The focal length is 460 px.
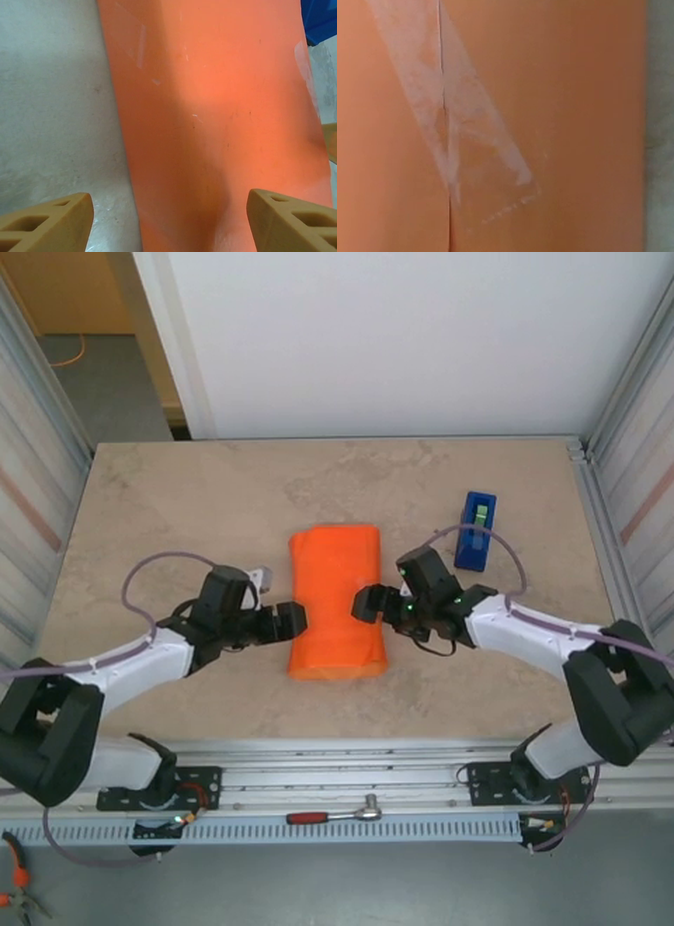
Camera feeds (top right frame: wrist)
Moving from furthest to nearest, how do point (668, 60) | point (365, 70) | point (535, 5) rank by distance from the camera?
point (668, 60), point (365, 70), point (535, 5)

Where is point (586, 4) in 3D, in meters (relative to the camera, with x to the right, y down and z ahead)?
(0.015, -0.023, 0.086)

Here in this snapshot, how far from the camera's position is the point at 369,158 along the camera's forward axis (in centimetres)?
10.6

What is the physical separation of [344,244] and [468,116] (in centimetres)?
5.4

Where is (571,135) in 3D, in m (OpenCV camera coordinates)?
(0.013, 0.002, 0.087)

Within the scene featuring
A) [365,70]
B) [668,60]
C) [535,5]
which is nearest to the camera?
[535,5]

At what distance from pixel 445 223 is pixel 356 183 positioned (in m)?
0.030

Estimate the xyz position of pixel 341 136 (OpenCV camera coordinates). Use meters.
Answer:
(-0.039, 0.003, 0.111)

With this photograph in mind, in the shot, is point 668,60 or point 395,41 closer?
point 395,41

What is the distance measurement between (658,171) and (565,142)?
0.064 m

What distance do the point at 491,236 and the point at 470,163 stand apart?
0.56 inches

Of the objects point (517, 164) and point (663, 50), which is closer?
point (517, 164)

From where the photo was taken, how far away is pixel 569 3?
83 millimetres

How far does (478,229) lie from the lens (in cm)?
8.7

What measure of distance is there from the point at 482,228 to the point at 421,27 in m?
0.041

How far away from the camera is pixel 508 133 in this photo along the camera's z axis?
0.085m

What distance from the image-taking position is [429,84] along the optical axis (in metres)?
0.092

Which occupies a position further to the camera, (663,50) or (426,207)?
(663,50)

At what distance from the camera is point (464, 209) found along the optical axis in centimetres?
8.9

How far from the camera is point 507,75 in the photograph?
8.3 centimetres

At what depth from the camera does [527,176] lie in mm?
85

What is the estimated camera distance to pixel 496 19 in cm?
8.2
